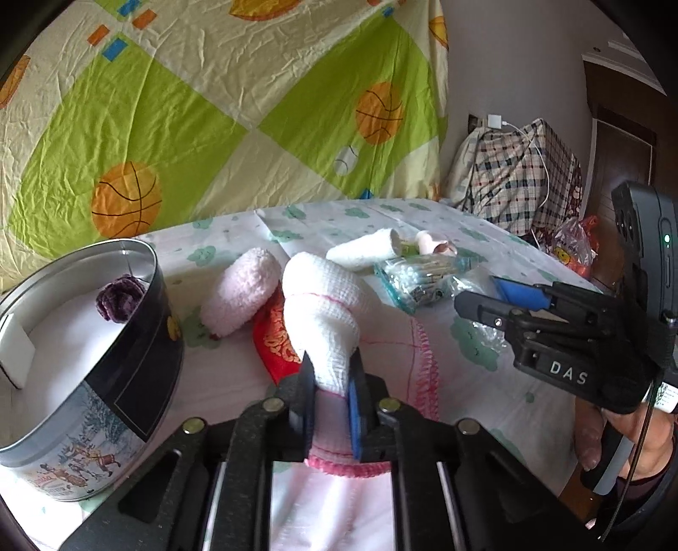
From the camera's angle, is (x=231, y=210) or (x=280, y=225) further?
(x=231, y=210)

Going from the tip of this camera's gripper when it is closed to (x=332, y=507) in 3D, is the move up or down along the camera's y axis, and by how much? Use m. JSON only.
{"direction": "down", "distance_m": 0.074}

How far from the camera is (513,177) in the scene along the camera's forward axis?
606 millimetres

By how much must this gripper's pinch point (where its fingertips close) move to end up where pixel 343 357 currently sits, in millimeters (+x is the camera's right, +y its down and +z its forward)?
(5, -9, -33)

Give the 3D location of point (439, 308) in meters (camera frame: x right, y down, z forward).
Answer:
(0.107, 0.018, 0.241)

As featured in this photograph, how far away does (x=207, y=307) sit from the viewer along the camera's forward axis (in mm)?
181

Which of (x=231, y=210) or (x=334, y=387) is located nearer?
(x=334, y=387)

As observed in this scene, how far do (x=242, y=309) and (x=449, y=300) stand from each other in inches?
7.94

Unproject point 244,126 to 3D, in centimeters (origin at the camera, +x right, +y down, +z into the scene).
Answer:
(-15.3, -28.9, 37.4)

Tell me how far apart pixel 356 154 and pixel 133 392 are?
1.879 ft

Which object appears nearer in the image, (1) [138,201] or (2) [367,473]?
(2) [367,473]

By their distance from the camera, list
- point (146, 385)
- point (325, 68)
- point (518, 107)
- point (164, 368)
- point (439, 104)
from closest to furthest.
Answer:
point (146, 385) → point (164, 368) → point (325, 68) → point (439, 104) → point (518, 107)

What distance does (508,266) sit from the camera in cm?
33.5

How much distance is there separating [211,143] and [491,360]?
497mm

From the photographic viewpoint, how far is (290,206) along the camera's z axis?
0.50 metres

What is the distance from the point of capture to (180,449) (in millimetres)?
53

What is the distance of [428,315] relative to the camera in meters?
0.23

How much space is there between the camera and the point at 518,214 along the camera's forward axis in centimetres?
64.4

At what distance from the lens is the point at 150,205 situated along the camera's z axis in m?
0.36

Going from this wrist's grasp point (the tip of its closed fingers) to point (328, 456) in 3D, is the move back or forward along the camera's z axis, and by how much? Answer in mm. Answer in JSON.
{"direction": "back", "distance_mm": 44}

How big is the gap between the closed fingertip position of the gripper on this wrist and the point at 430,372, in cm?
6.2

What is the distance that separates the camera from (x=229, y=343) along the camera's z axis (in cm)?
19.4

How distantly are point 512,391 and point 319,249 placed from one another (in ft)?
0.91

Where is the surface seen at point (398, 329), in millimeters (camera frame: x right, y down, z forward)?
(41, 24, 152)

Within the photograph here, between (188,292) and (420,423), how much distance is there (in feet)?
0.86

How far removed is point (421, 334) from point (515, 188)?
772 mm

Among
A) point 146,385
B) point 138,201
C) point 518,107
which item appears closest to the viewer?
point 146,385
